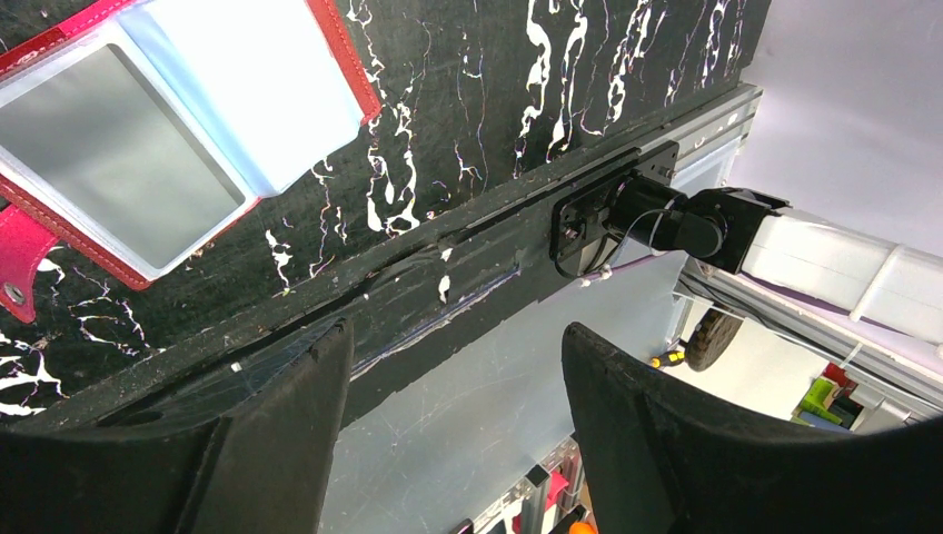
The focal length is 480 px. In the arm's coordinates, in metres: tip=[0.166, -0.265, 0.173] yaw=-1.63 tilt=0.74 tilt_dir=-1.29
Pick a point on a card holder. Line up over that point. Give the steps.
Card holder: at (171, 117)
Where the gripper would land: (265, 169)
Error right in the picture ≈ -0.032 m
Error up in the picture ≈ 0.033 m
Picture right, in the arm's axes = (cos(yaw), sin(yaw)) = (cos(-1.63), sin(-1.63)) = (-0.059, -0.998)
Picture up, in the arm's axes = (-sin(yaw), cos(yaw)) = (0.998, -0.059)
Move = error right * picture right + error up * picture up = -0.032 * (-0.059, -0.998) + 0.033 * (0.998, -0.059) = (0.035, 0.030) m
Goal = tip + move = (0.166, -0.265) + (0.035, 0.030) = (0.201, -0.235) m
Length of the move = sqrt(0.035^2 + 0.030^2) = 0.046 m
Lined up to begin with (within 0.02 m)? 0.046 >= 0.02, so no
